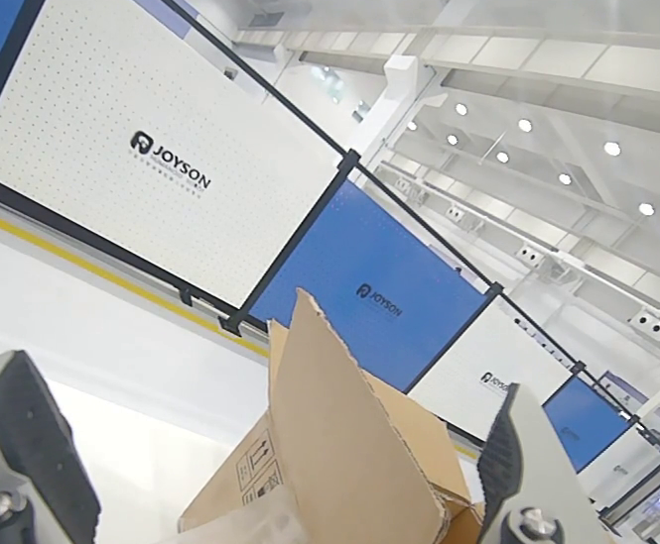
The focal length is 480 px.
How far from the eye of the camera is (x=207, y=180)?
2341 millimetres

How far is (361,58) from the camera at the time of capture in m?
10.156

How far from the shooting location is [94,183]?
7.037 feet

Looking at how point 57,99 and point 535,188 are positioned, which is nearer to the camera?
point 57,99

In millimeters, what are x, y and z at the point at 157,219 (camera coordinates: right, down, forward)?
(-836, -261, 2313)

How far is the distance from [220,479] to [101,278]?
2.013m

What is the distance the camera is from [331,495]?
0.858 ft

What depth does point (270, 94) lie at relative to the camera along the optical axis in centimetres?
230.9

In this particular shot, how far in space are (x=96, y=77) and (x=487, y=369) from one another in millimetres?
3112

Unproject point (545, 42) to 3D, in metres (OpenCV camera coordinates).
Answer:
(3.712, -3.962, 9.382)

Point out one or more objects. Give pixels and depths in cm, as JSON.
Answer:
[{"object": "box", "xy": [323, 518], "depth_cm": 26.3}]

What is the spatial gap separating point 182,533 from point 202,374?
175.2 cm

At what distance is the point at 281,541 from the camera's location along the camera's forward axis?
29.3 centimetres

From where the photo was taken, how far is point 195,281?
250.4 centimetres

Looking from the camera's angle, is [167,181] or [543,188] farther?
[543,188]

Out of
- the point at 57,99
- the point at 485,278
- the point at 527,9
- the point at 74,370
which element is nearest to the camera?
the point at 74,370

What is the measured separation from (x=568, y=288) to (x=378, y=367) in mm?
7205

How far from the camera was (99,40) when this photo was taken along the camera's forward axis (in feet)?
6.425
